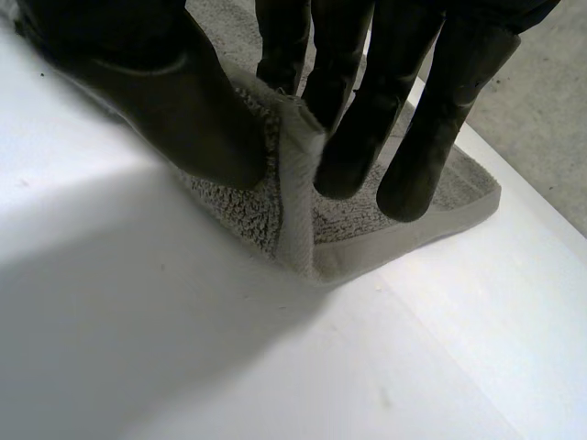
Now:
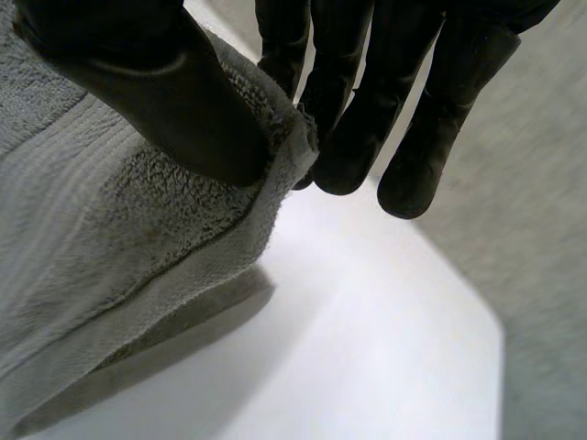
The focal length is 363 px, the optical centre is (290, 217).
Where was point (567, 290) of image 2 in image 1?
out of view
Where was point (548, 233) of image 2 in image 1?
out of view
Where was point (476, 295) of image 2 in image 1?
out of view
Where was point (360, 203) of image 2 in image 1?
[502, 179]
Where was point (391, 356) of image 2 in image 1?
out of view
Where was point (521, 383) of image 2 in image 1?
out of view
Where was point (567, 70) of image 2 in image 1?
out of view
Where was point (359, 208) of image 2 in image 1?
[504, 184]
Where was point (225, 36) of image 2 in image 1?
hidden
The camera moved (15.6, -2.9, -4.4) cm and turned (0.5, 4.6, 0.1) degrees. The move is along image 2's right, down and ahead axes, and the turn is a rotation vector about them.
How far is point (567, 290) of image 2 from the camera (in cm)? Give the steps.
Same point in image 1: out of view, so can't triangulate
Depth ≈ 57.6 cm
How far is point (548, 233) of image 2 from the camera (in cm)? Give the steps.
Same point in image 1: out of view, so can't triangulate
Depth ≈ 56.8 cm
